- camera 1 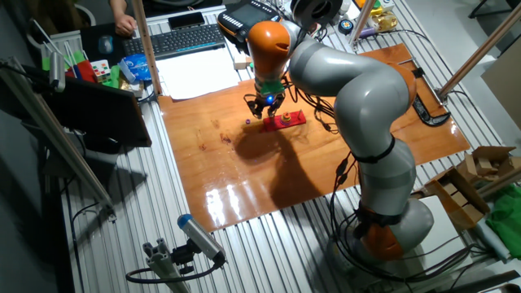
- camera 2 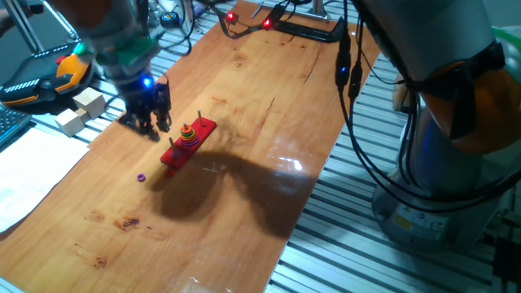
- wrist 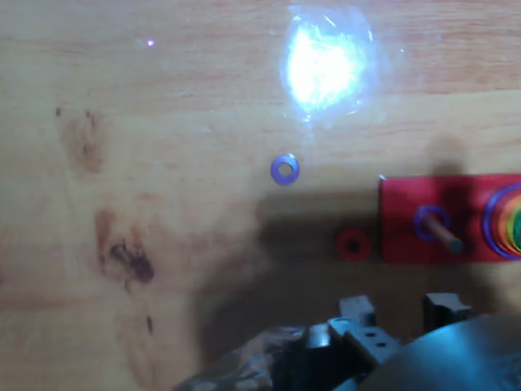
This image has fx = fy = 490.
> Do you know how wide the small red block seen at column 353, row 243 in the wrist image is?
about 23 mm
